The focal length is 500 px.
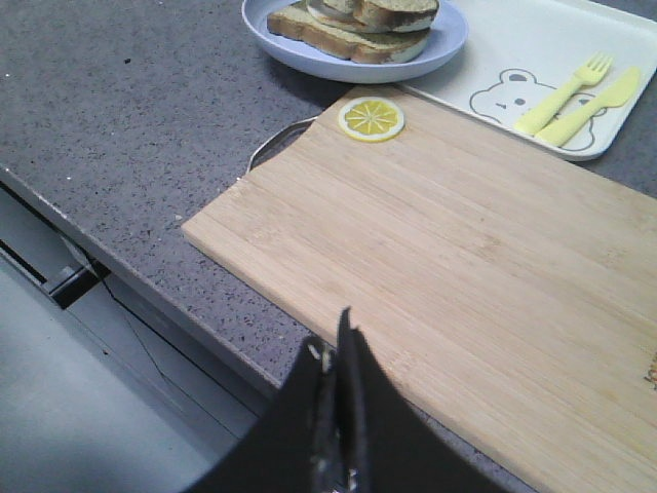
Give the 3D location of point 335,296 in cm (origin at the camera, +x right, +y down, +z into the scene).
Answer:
(0.6, 4.1, 33.1)

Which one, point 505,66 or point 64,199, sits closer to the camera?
point 64,199

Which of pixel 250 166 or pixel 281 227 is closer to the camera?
pixel 281 227

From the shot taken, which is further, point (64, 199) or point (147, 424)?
point (147, 424)

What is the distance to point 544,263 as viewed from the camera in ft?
1.134

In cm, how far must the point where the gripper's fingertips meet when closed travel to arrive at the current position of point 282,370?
20.8

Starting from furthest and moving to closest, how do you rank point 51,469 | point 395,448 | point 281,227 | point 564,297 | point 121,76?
1. point 51,469
2. point 121,76
3. point 281,227
4. point 564,297
5. point 395,448

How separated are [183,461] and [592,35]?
104.3 centimetres

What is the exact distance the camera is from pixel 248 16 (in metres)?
0.502

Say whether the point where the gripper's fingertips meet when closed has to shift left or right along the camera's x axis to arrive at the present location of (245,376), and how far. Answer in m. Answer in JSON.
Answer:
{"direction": "left", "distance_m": 0.056}

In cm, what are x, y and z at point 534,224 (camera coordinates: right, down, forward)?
(15.1, -0.7, 36.8)

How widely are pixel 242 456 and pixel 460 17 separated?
533mm

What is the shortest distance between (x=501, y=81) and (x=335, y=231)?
26.2 cm

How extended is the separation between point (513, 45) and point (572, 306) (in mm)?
332

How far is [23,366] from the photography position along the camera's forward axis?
3.969 feet

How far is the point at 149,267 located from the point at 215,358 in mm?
88

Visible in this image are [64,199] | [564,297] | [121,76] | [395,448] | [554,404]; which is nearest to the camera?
[395,448]

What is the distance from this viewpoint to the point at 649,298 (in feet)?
1.074

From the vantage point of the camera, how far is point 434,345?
12.13 inches

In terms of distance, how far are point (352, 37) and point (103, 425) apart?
1.016m

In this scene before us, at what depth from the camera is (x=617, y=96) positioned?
48.1 centimetres

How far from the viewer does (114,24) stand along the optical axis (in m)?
0.577

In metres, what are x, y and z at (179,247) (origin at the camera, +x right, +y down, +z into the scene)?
(-0.109, 0.009, 0.377)

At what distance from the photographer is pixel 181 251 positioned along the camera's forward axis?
0.374 metres

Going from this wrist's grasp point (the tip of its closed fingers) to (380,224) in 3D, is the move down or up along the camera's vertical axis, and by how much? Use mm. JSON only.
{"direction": "up", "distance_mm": 39}

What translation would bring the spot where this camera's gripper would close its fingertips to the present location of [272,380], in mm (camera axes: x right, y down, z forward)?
(-35, 58, 195)

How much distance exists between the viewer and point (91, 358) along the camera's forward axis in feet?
3.981
